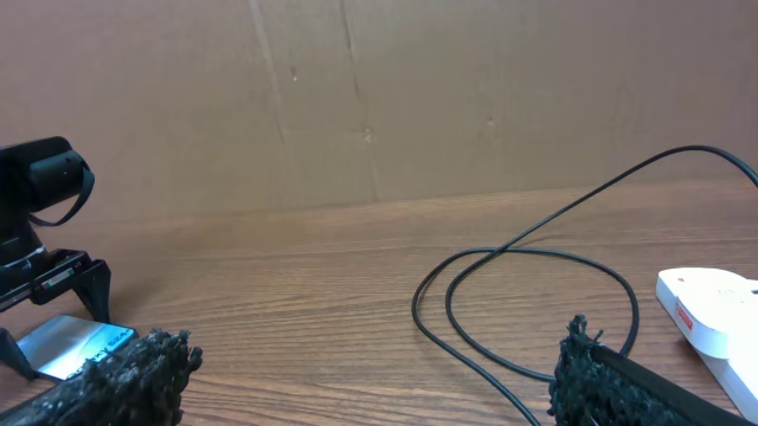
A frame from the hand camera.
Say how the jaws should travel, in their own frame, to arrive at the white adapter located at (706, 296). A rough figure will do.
0.24 metres to the right, 0.10 metres down, 0.16 metres forward

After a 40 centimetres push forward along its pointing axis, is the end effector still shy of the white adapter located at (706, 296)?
no

